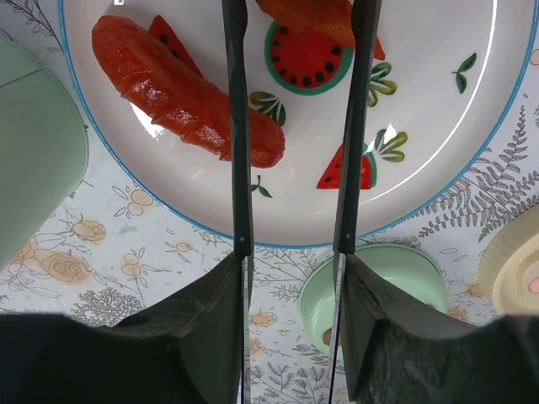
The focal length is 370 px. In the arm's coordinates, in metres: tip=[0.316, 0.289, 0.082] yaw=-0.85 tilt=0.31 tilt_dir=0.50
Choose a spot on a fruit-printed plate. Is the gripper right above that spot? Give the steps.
Fruit-printed plate: pixel (456, 44)
Where the gripper would land: (285, 174)
Error right in the picture ~ 0.084 m
Error up in the picture ~ 0.067 m
Picture right, in the arm's axes = (cos(yaw), sin(yaw)) = (cos(-0.85), sin(-0.85)) = (0.660, -0.751)
Picture up, in the arm's axes = (-sin(yaw), cos(yaw)) = (0.751, 0.660)
Move = error right * picture right + error up * picture up = 0.084 * (0.660, -0.751) + 0.067 * (0.751, 0.660) = (0.106, -0.019) m
New position = tip + move = (0.316, 0.289) + (0.106, -0.019) = (0.422, 0.270) m
Length of the move = sqrt(0.106**2 + (-0.019)**2) = 0.108 m
Lined up (within 0.02 m)? 0.108 >= 0.02, so no
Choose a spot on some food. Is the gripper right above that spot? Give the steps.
Food: pixel (180, 100)
Where the gripper would land: (285, 174)
Error right in the picture ~ -0.044 m
Error up in the picture ~ 0.052 m
Picture right, in the arm's axes = (cos(yaw), sin(yaw)) = (cos(-0.85), sin(-0.85)) = (0.660, -0.751)
Picture up, in the arm's axes = (-sin(yaw), cos(yaw)) = (0.751, 0.660)
Move = error right * picture right + error up * picture up = -0.044 * (0.660, -0.751) + 0.052 * (0.751, 0.660) = (0.010, 0.067) m
New position = tip + move = (0.316, 0.289) + (0.010, 0.067) = (0.326, 0.356) m
Length of the move = sqrt(0.010**2 + 0.067**2) = 0.068 m
Lined up (within 0.02 m)? 0.068 >= 0.02, so no
